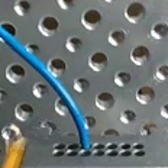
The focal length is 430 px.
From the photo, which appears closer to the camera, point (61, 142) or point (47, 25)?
point (61, 142)

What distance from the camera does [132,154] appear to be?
12.5cm

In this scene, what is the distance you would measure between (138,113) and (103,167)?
99mm

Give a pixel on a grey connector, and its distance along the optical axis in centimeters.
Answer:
(99,164), 12.1 centimeters

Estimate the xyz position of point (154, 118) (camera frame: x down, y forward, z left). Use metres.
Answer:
(0.017, 0.216, -0.035)

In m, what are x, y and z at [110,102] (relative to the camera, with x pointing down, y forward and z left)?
(0.009, 0.218, -0.013)

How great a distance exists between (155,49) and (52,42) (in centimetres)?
4.8

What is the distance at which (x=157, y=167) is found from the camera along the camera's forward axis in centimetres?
11.9

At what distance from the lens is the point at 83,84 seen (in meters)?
0.215

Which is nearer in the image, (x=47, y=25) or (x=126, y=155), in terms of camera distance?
(x=126, y=155)

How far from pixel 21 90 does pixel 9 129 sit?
0.022 m

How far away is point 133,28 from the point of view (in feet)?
0.662

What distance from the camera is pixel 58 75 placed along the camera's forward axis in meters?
0.211

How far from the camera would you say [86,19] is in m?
0.204

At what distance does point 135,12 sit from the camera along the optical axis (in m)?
0.203

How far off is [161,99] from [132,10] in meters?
0.045

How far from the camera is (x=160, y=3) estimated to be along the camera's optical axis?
0.198 m
